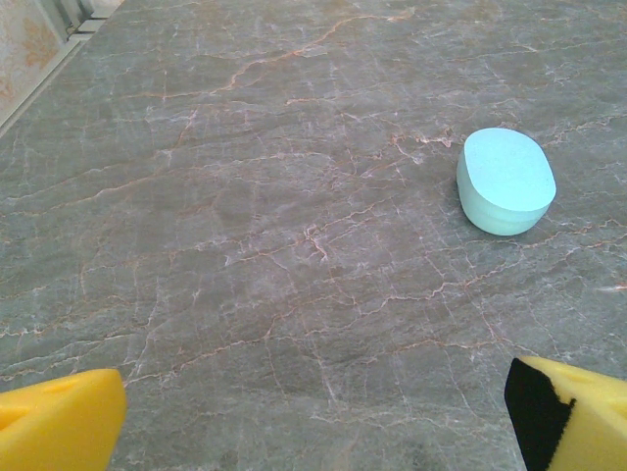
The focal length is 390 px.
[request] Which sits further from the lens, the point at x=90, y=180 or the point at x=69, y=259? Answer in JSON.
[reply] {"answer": "point at x=90, y=180"}
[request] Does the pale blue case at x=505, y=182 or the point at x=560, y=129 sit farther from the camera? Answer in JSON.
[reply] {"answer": "point at x=560, y=129"}
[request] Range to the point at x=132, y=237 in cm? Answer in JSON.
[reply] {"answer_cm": 20.5}
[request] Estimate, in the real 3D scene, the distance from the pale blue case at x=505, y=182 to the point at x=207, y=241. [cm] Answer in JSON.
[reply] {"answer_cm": 15.0}
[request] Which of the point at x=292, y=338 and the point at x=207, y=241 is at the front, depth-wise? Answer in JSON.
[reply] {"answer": "point at x=292, y=338"}
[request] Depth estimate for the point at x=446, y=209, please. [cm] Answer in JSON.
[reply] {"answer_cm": 20.6}
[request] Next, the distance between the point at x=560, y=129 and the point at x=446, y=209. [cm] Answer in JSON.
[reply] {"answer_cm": 10.6}
